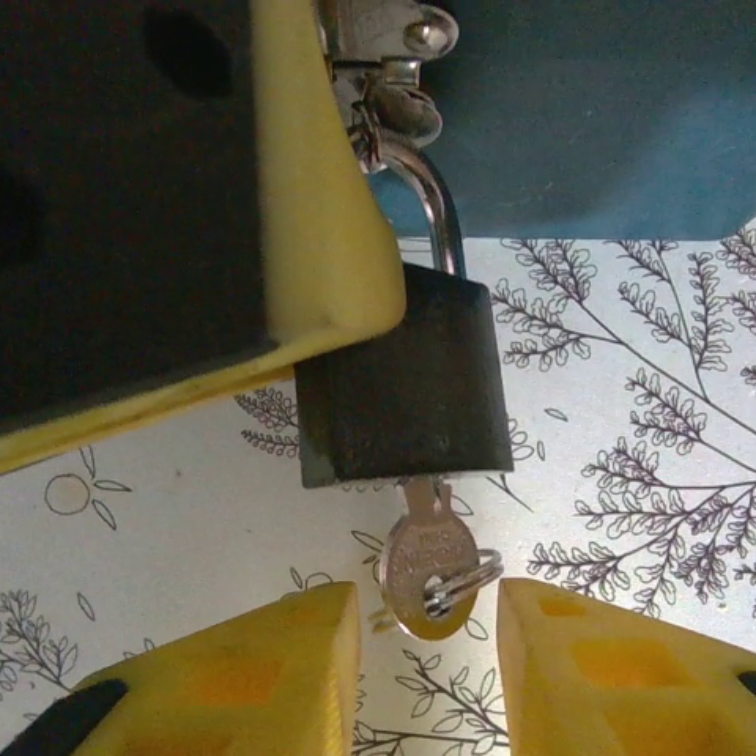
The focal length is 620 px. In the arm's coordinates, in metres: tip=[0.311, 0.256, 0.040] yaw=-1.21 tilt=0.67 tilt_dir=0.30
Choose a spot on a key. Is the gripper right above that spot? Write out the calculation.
Key: pixel (432, 575)
Spot straight below the gripper: (429, 611)
Gap right in the image ≈ -0.001 m
Gap up in the image ≈ 0.007 m
Image right, in the arm's axes = (cos(yaw), sin(yaw)) = (cos(-1.21), sin(-1.21)) = (0.353, -0.936)
Image up, in the arm's axes = (-sin(yaw), cos(yaw)) = (0.936, 0.353)
Move = gap right × image right + gap up × image up = -0.001 × (0.353, -0.936) + 0.007 × (0.936, 0.353) = (0.006, 0.003) m
Goal = tip + move = (0.311, 0.256) + (0.006, 0.003) = (0.317, 0.259) m
Length of the move = √(0.006² + 0.003²) = 0.007 m
Lined up (within 0.02 m)? 0.007 < 0.02, so yes
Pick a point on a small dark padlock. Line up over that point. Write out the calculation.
Small dark padlock: pixel (405, 377)
Spot straight below the gripper: (429, 611)
Gap right in the image ≈ -0.003 m
Gap up in the image ≈ 0.031 m
Image right, in the arm's axes = (cos(yaw), sin(yaw)) = (cos(-1.21), sin(-1.21)) = (0.353, -0.936)
Image up, in the arm's axes = (-sin(yaw), cos(yaw)) = (0.936, 0.353)
Move = gap right × image right + gap up × image up = -0.003 × (0.353, -0.936) + 0.031 × (0.936, 0.353) = (0.028, 0.014) m
Goal = tip + move = (0.311, 0.256) + (0.028, 0.014) = (0.339, 0.270) m
Length of the move = √(0.028² + 0.014²) = 0.031 m
Lined up already (within 0.02 m)? 0.031 ≥ 0.02, so no
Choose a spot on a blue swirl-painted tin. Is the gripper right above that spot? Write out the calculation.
Blue swirl-painted tin: pixel (654, 111)
Spot straight below the gripper: (429, 611)
Gap right in the image ≈ 0.033 m
Gap up in the image ≈ 0.071 m
Image right, in the arm's axes = (cos(yaw), sin(yaw)) = (cos(-1.21), sin(-1.21)) = (0.353, -0.936)
Image up, in the arm's axes = (-sin(yaw), cos(yaw)) = (0.936, 0.353)
Move = gap right × image right + gap up × image up = 0.033 × (0.353, -0.936) + 0.071 × (0.936, 0.353) = (0.078, -0.006) m
Goal = tip + move = (0.311, 0.256) + (0.078, -0.006) = (0.389, 0.250) m
Length of the move = √(0.078² + (-0.006)²) = 0.078 m
Lined up (within 0.02 m)? 0.078 ≥ 0.02, so no
